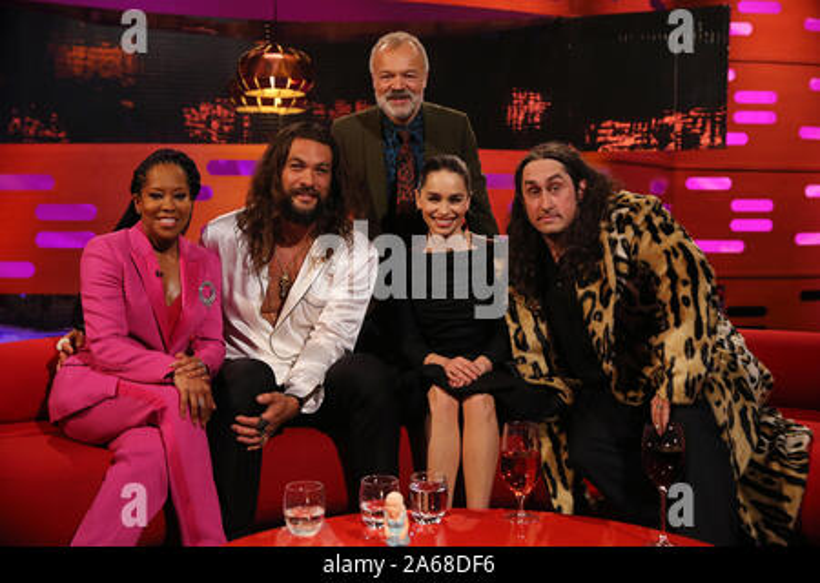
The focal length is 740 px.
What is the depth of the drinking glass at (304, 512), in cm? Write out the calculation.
Edges: (304, 480), (304, 537)
Physical size ≈ 12.1 cm
Apparent size = 537 − 480 = 57 px
Distance = focal length × physical size / apparent size = 740 × 12.1 / 57 = 157.1 cm
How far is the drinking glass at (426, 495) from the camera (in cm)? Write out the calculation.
Edges: (427, 472), (427, 524)
Physical size ≈ 11.6 cm
Apparent size = 524 − 472 = 52 px
Distance = focal length × physical size / apparent size = 740 × 11.6 / 52 = 165.1 cm
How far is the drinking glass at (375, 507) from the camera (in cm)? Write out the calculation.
Edges: (379, 474), (379, 532)
Physical size ≈ 12.7 cm
Apparent size = 532 − 474 = 58 px
Distance = focal length × physical size / apparent size = 740 × 12.7 / 58 = 162.0 cm
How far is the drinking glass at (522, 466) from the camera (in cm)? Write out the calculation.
Edges: (521, 421), (518, 522)
Physical size ≈ 23.0 cm
Apparent size = √((521 − 518)² + (522 − 421)²) = 101 px
Distance = focal length × physical size / apparent size = 740 × 23.0 / 101 = 168.5 cm
